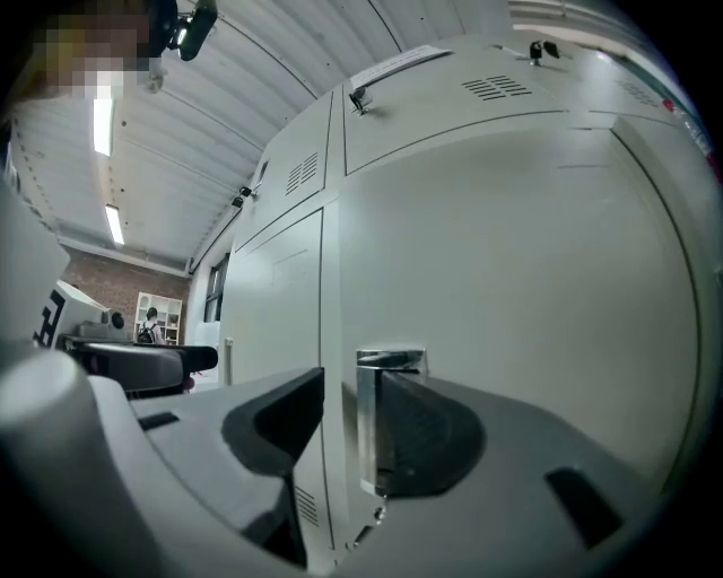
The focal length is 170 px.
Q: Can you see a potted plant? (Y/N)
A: N
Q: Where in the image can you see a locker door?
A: x=508, y=283
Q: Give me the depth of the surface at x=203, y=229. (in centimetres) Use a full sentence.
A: The estimated depth of the surface at x=203, y=229 from the camera is 221.2 cm.
